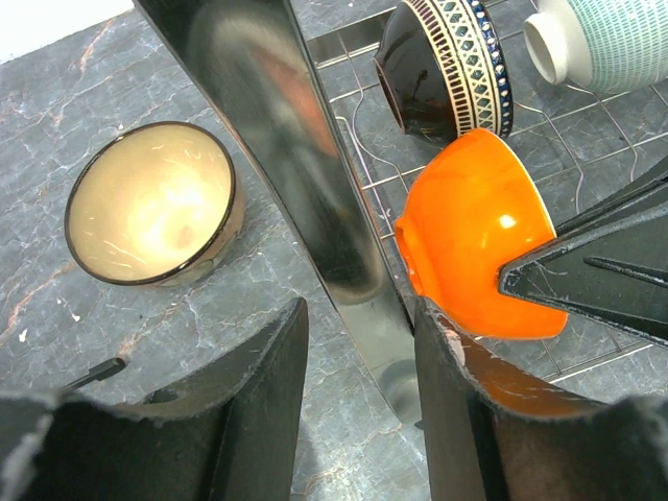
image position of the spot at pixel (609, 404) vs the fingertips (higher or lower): lower
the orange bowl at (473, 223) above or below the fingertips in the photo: above
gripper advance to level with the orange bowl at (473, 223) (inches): 2
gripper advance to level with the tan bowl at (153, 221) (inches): 7
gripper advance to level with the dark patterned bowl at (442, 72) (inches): 6
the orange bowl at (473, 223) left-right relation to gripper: right
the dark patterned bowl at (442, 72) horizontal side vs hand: right
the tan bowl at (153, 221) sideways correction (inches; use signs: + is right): -7
